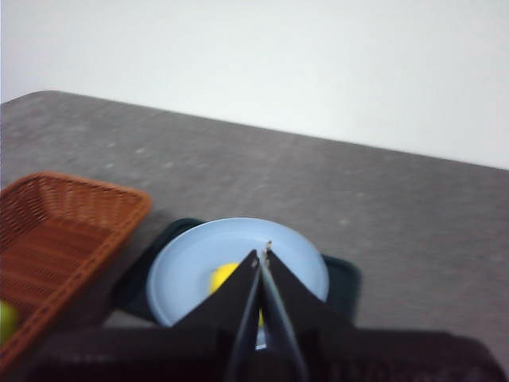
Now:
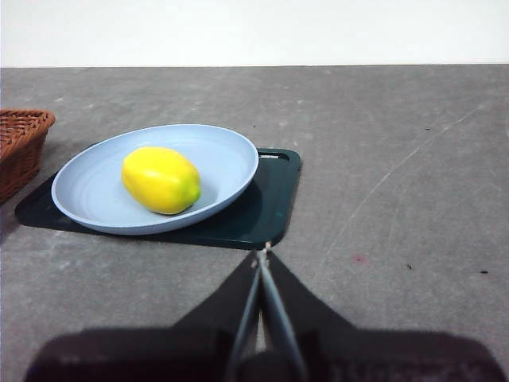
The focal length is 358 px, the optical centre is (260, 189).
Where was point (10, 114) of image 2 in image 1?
[113, 190]
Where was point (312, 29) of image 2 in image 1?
[378, 115]
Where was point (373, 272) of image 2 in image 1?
out of view
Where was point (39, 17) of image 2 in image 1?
[127, 60]
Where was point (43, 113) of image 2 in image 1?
[143, 198]
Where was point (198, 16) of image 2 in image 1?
[273, 87]
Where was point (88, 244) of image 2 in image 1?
hidden
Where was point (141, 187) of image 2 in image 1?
hidden
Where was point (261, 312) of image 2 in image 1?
on the gripper
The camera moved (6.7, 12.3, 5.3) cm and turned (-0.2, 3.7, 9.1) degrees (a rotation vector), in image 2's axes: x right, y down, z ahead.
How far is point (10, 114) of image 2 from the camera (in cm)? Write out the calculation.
Match in image 1: (113, 190)
Lens distortion: small
Without the rotation = (113, 190) rotated by (0.2, -3.7, -9.1) degrees = (87, 215)
Disparity in y = 215 - 114 = 101 px
Pixels from centre = 215 - 189 = 26 px
Depth = (focal length * move down - pixels from centre * move ahead) / disparity = (358 * 12.3 - 26 * 5.3) / 101 = (4403.4 - 137.8) / 101 = 4265.6 / 101 = 42.2 cm
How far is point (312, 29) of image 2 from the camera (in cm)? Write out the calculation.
Match in image 1: (378, 115)
Lens distortion: small
Without the rotation = (378, 115) rotated by (0.2, -3.7, -9.1) degrees = (340, 99)
Disparity in y = 99 - 29 = 70 px
Pixels from centre = 99 - 189 = -90 px
Depth = (focal length * move down - pixels from centre * move ahead) / disparity = (358 * 12.3 - (-90) * 5.3) / 70 = (4403.4 - (-477)) / 70 = 4880.4 / 70 = 69.7 cm
